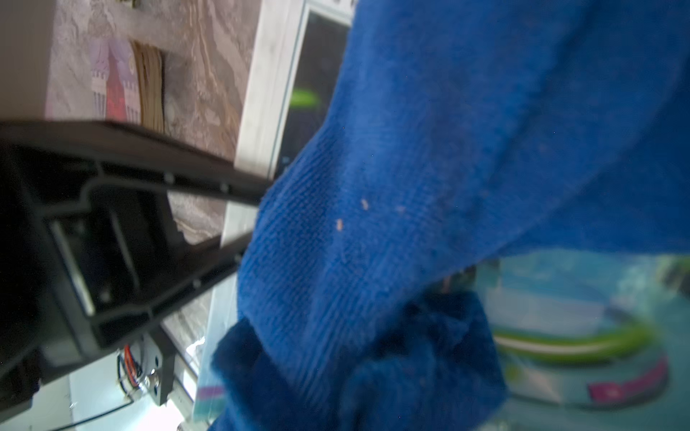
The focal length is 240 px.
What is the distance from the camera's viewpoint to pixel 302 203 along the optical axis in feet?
0.200

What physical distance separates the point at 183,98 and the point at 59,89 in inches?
11.25

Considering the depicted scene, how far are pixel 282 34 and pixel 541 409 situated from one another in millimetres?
138

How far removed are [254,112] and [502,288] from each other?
9.8cm

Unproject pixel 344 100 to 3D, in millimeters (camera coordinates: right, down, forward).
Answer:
(0, -27, 62)

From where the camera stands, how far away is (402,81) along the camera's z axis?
0.182ft

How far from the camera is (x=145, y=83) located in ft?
0.549

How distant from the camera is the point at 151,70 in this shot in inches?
6.54

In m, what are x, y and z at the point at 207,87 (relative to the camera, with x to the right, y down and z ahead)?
(-0.084, -0.071, 0.148)

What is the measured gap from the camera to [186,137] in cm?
16.5

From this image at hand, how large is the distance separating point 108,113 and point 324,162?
0.276 meters

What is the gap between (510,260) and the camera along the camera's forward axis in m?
0.065

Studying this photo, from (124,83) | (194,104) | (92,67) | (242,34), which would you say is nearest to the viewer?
(242,34)

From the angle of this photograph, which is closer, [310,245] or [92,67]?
[310,245]

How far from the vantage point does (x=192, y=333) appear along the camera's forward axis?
0.191 m

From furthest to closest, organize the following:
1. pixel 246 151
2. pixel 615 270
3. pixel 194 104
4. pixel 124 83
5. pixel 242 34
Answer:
pixel 124 83 → pixel 194 104 → pixel 242 34 → pixel 246 151 → pixel 615 270

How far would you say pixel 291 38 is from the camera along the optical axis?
85 millimetres

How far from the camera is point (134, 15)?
0.185m

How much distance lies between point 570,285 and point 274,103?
0.336 feet

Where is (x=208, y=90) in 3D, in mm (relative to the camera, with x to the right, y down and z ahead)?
(-83, -70, 148)

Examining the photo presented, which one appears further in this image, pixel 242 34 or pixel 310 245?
pixel 242 34

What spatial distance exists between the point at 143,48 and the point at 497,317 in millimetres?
249

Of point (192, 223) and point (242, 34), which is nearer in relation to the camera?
point (242, 34)
